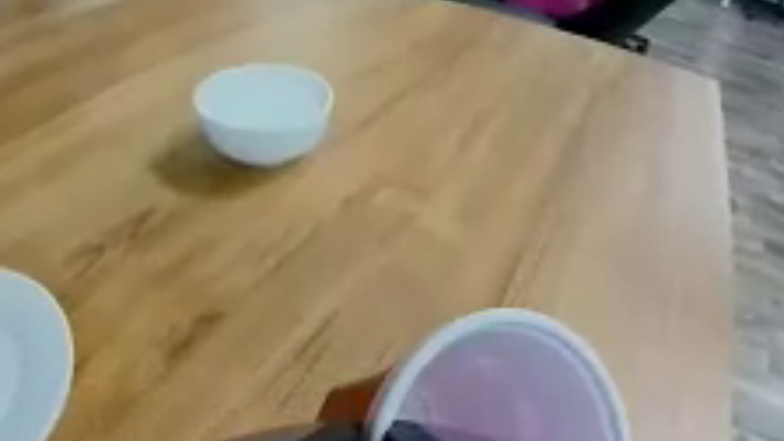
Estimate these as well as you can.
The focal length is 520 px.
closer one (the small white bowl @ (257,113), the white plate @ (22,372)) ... The white plate.
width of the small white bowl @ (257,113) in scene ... 99 millimetres.
